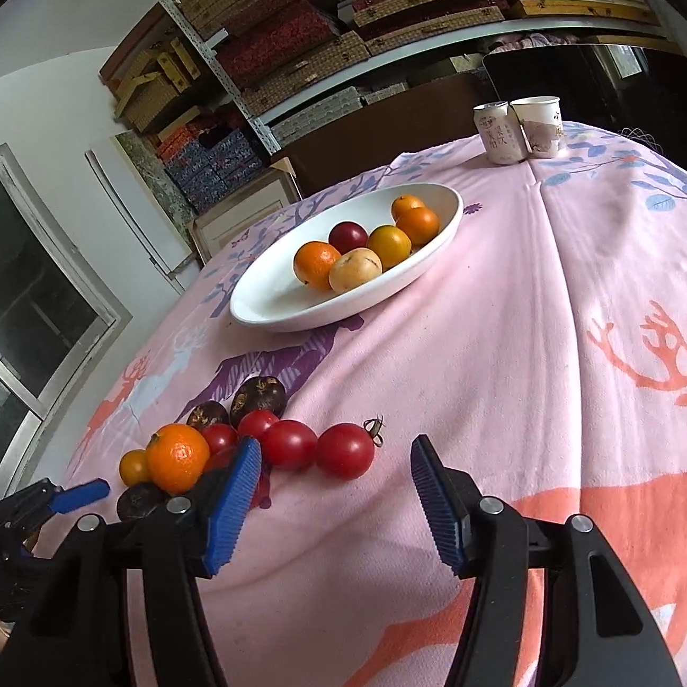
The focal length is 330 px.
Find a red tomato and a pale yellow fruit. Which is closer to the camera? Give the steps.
Red tomato: at (346, 452), depth ≈ 15.2 cm
Pale yellow fruit: at (355, 270), depth ≈ 24.3 cm
Comparison: 15.2 < 24.3
Closer to the camera: red tomato
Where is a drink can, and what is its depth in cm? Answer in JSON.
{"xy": [499, 134], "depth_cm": 32.5}
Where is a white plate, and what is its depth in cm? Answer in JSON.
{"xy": [271, 306], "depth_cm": 33.1}
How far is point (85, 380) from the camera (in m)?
1.025
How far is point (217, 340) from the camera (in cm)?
37.8
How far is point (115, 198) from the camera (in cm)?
115.3
